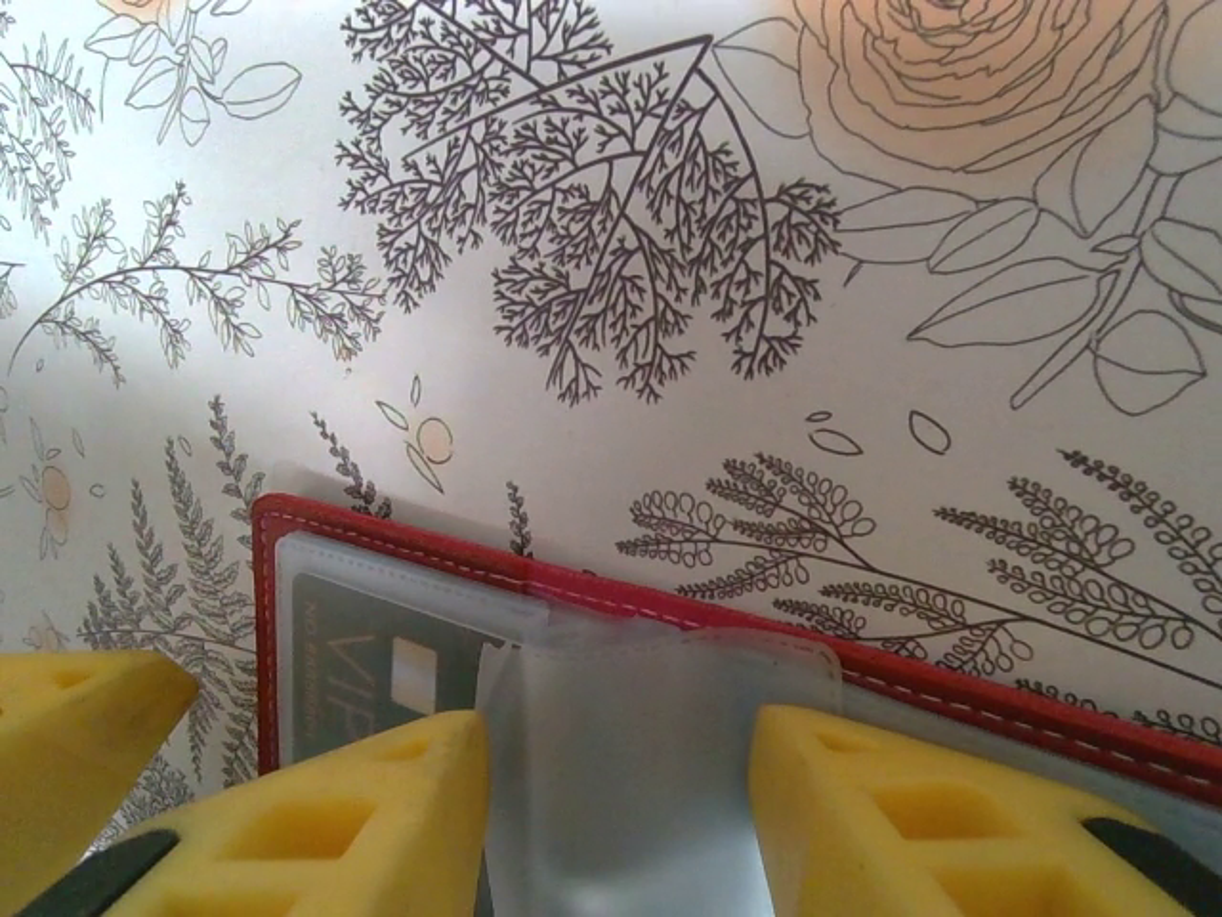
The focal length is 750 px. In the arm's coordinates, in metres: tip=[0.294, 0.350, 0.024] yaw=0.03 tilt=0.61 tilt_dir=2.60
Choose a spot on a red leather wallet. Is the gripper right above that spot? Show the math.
Red leather wallet: pixel (1169, 763)
Going straight down, the gripper lands at: (642, 727)
Gap right in the image ≈ 0.056 m
Gap up in the image ≈ 0.006 m (measured parallel to the ground, though from here the point appears below the landing spot)
Image right, in the arm's axes = (cos(yaw), sin(yaw)) = (cos(0.03), sin(0.03)) = (1.000, 0.030)
Image up, in the arm's axes = (-sin(yaw), cos(yaw)) = (-0.030, 1.000)
Move = gap right × image right + gap up × image up = 0.056 × (1.000, 0.030) + 0.006 × (-0.030, 1.000) = (0.056, 0.008) m
Goal = tip + move = (0.294, 0.350) + (0.056, 0.008) = (0.350, 0.358) m
Length of the move = √(0.056² + 0.008²) = 0.057 m
Lined up (within 0.02 m)? 0.057 ≥ 0.02, so no
